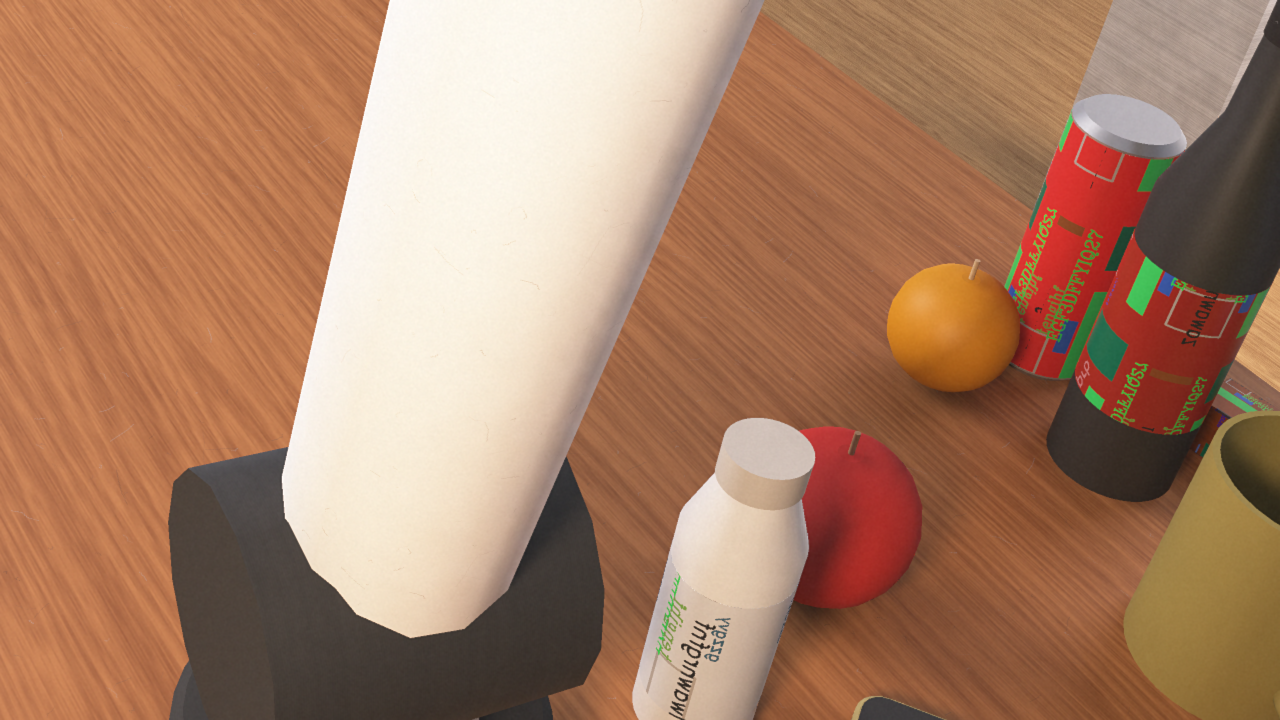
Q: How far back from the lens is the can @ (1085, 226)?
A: Approximately 75.1 cm
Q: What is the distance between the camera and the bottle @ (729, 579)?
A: Approximately 53.1 cm
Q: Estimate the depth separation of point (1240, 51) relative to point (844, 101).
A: Approximately 129.3 cm
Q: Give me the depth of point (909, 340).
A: Approximately 75.7 cm
